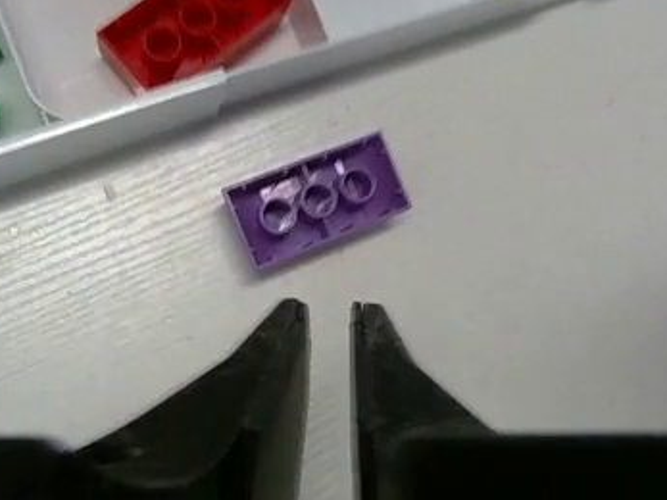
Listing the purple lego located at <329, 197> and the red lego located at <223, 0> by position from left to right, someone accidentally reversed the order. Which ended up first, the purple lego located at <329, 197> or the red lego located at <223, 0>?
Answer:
the purple lego
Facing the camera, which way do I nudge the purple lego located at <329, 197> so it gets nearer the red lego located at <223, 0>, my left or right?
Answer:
right
